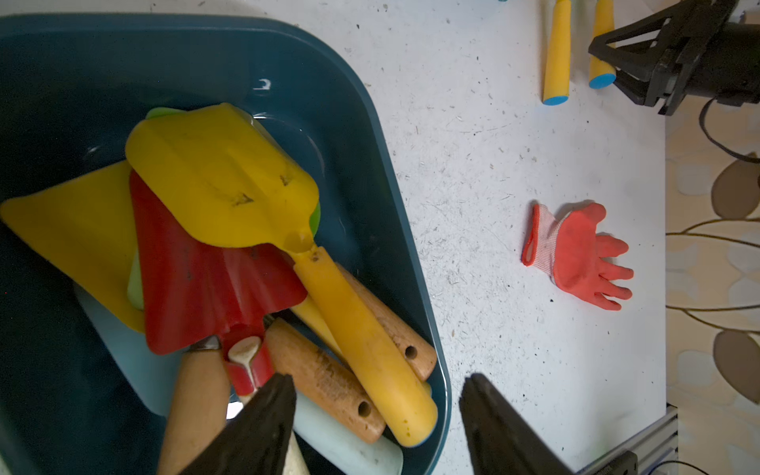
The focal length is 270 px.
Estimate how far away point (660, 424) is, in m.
0.484
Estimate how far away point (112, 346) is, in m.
0.121
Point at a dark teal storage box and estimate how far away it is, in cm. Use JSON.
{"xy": [88, 70], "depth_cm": 10.6}
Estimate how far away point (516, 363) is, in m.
0.295
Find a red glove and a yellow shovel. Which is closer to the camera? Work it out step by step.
Red glove: pixel (566, 249), depth ~ 32.8 cm
Yellow shovel: pixel (241, 196), depth ~ 12.4 cm
Compare the depths: 12.4 < 32.8
Closer: yellow shovel
